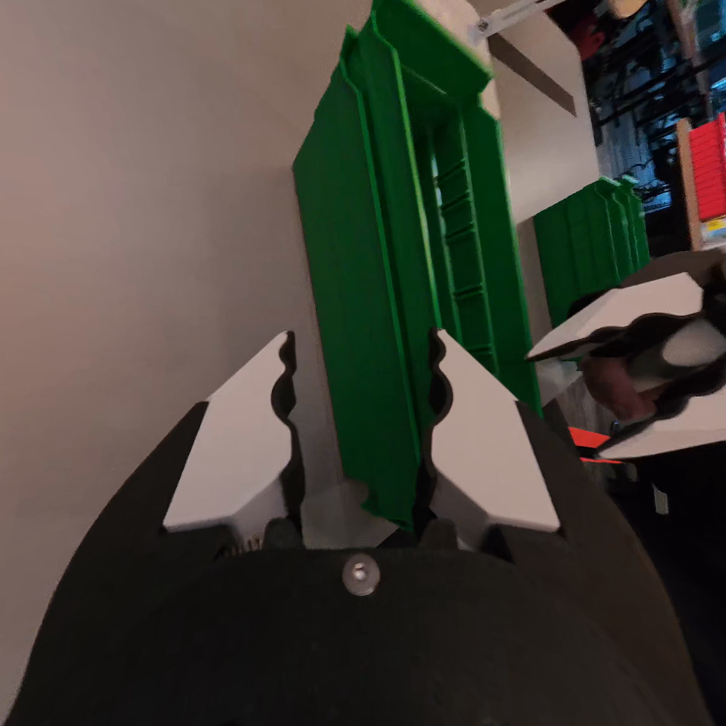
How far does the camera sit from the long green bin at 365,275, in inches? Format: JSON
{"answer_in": 7.4}
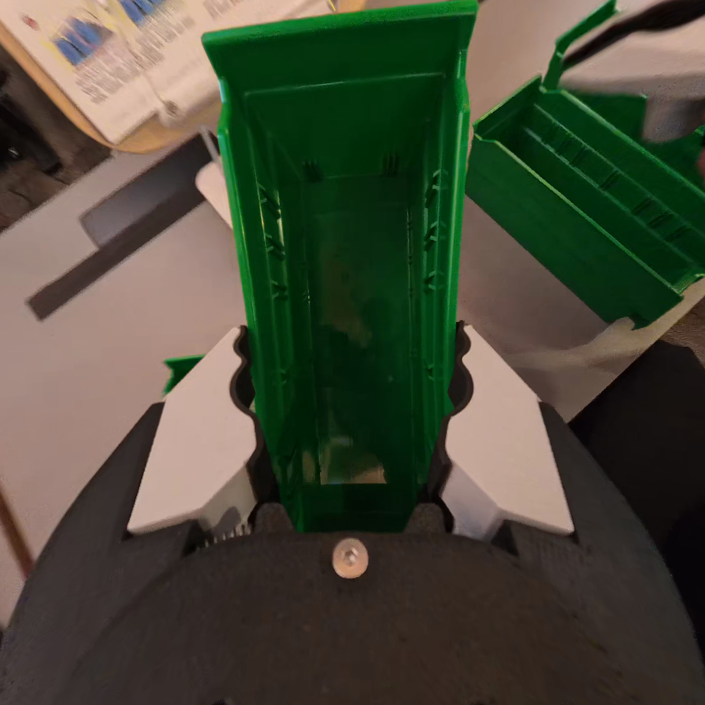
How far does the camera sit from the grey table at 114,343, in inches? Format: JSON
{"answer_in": 16.5}
